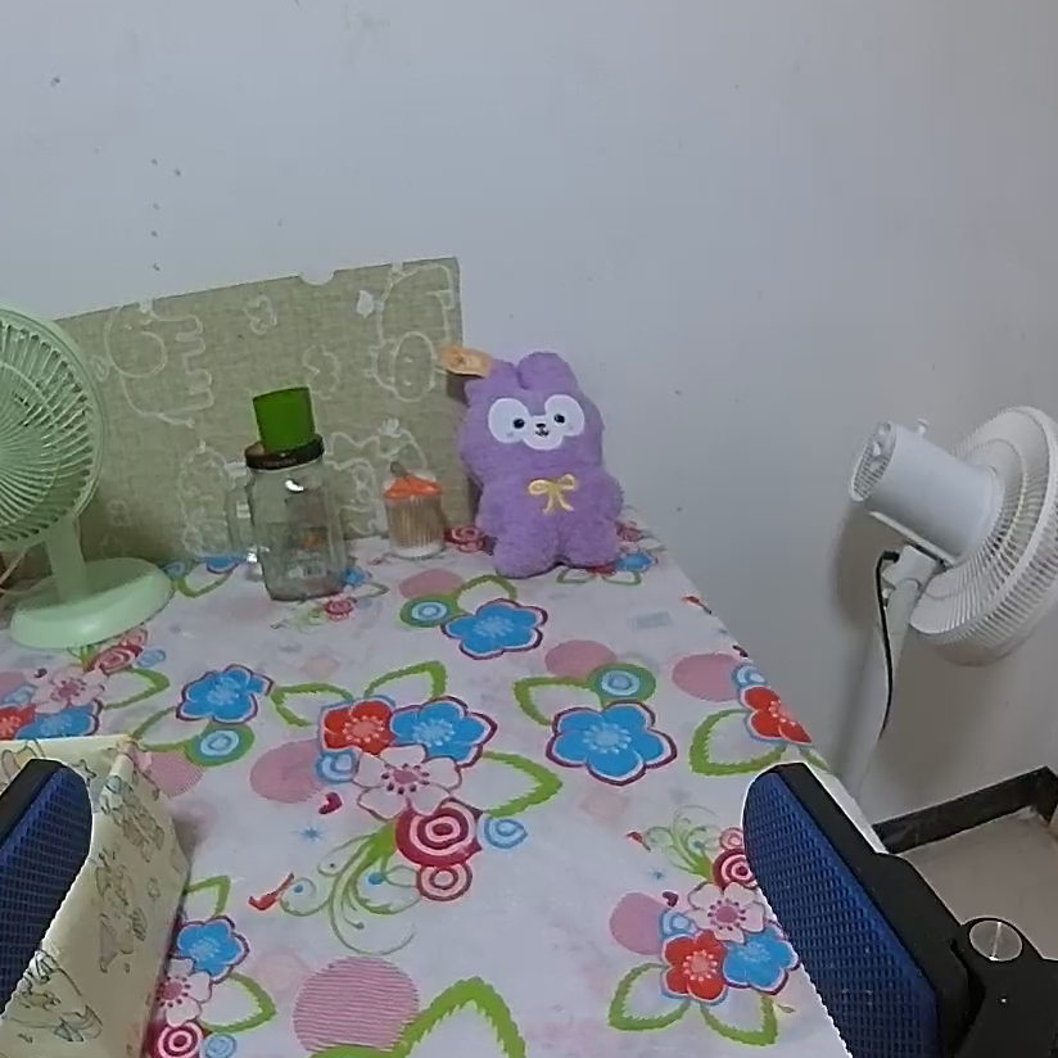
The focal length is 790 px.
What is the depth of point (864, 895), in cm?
7.5
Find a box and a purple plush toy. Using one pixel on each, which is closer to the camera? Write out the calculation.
Box: at (75, 1022), depth ≈ 24.6 cm
Purple plush toy: at (532, 432), depth ≈ 71.8 cm
Compare the depths: 24.6 < 71.8
Closer: box
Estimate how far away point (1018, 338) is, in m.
0.781
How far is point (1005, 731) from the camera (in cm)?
103.7
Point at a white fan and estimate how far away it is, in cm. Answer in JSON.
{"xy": [995, 518], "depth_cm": 64.9}
